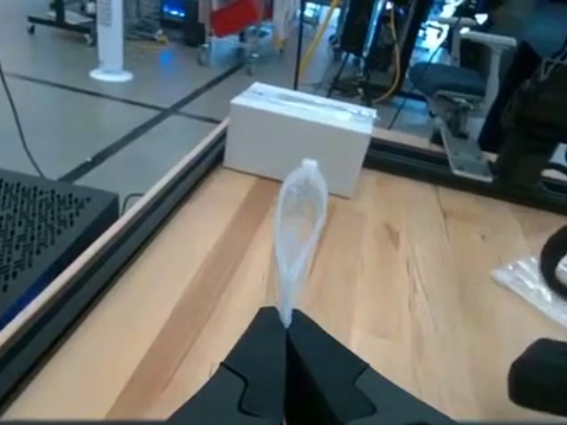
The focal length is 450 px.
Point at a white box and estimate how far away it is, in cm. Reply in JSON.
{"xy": [291, 125], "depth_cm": 49.3}
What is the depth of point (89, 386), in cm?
27.0
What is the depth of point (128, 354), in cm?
29.4
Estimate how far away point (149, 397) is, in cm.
27.0
